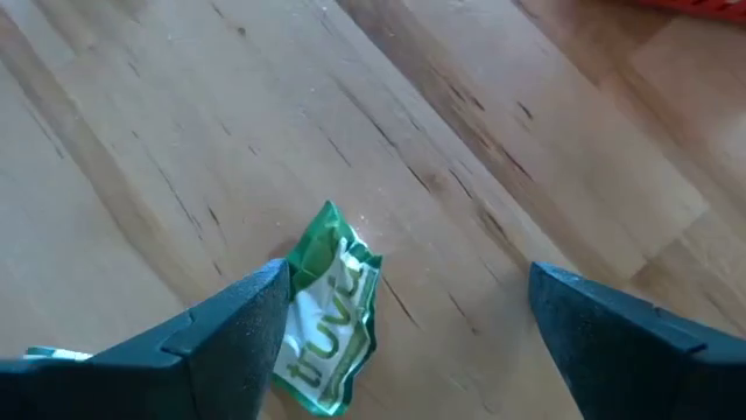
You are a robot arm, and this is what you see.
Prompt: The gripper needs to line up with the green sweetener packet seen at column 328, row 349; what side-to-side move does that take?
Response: 0.9in left

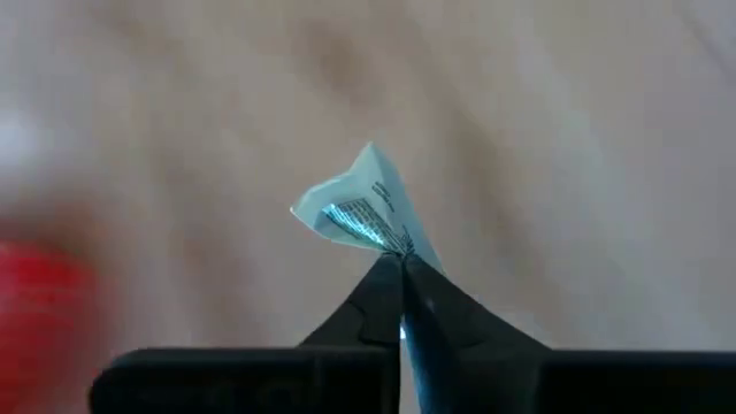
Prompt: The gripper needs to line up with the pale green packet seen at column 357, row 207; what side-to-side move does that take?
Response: 0.6in left

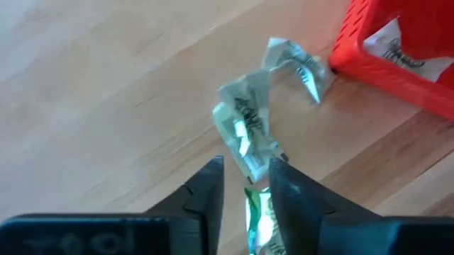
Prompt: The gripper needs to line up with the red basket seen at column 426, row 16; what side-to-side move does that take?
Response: 5.4in right

